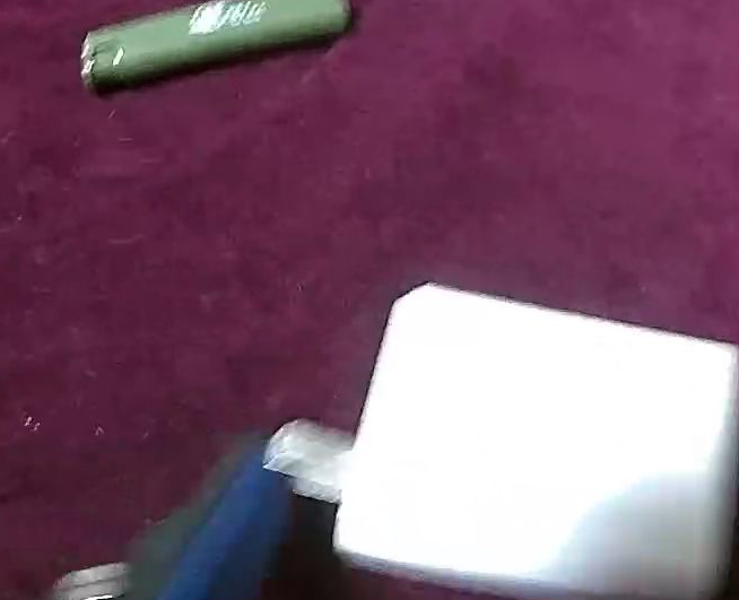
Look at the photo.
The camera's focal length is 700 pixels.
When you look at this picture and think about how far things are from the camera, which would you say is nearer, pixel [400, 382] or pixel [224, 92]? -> Pixel [400, 382] sits closer.
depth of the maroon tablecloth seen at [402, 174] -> It's roughly 16.4 cm from the lens.
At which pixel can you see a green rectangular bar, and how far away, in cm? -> [216, 33], 18.3 cm
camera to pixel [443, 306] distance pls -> 11.8 cm.
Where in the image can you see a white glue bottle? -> I can't answer that: there isn't a white glue bottle in the photo.
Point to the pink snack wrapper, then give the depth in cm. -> There isn't a pink snack wrapper in this view.
